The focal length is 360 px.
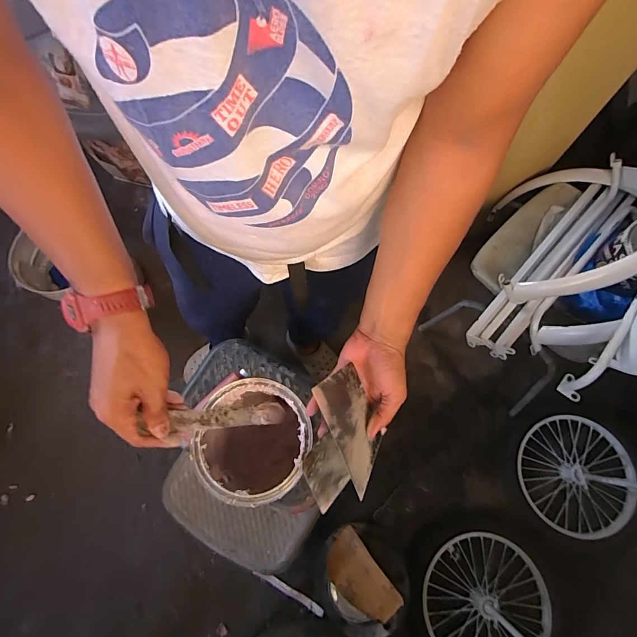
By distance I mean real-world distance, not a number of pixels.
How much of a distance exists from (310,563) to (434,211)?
3.755ft

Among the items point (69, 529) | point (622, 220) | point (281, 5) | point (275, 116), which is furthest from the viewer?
point (69, 529)

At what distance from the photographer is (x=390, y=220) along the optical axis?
0.392m

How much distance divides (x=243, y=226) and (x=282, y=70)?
152 mm

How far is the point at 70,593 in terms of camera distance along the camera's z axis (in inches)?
41.11

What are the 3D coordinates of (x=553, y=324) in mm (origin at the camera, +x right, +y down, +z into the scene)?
(575, 16, 883)

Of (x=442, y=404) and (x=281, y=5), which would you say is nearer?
(x=281, y=5)

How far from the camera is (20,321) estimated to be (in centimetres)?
142.2

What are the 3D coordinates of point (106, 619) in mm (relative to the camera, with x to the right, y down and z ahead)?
(-601, 851, 1020)

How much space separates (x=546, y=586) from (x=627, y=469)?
0.466 meters

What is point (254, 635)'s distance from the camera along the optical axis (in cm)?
104.5

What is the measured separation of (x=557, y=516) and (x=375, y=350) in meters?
1.110

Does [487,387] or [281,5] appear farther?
[487,387]

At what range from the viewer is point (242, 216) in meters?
0.338

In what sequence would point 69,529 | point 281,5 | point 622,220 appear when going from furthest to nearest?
point 69,529, point 622,220, point 281,5

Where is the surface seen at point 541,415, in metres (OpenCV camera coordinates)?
(0.747, 0.325, 1.209)

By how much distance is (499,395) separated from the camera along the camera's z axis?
1282mm

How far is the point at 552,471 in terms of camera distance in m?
1.182

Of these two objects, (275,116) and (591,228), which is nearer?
(275,116)

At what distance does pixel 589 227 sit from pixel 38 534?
6.149 ft

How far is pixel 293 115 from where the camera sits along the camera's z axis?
0.254 m

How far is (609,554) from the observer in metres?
1.045

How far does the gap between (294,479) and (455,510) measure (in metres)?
0.903
